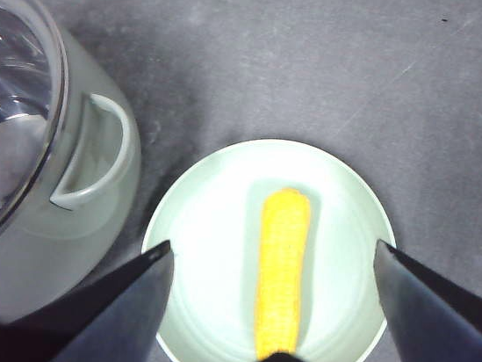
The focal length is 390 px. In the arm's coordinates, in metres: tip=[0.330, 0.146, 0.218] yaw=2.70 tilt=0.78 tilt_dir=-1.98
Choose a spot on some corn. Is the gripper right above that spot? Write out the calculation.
Corn: pixel (282, 280)
Going straight down, the gripper lands at: (279, 299)
Offset right in the picture ≈ 0.002 m
Offset up in the picture ≈ 0.013 m
Picture right, in the arm's axes = (cos(yaw), sin(yaw)) = (cos(2.70), sin(2.70)) = (-0.904, 0.427)
Picture up, in the arm's axes = (-sin(yaw), cos(yaw)) = (-0.427, -0.904)
Move = offset right * picture right + offset up * picture up = 0.002 * (-0.904, 0.427) + 0.013 * (-0.427, -0.904) = (-0.007, -0.011) m
Goal = tip + move = (0.330, 0.146) + (-0.007, -0.011) = (0.323, 0.135) m
Distance to move = sqrt((-0.007)^2 + (-0.011)^2) = 0.013 m
Lined up (within 0.02 m)? 0.013 < 0.02, so yes
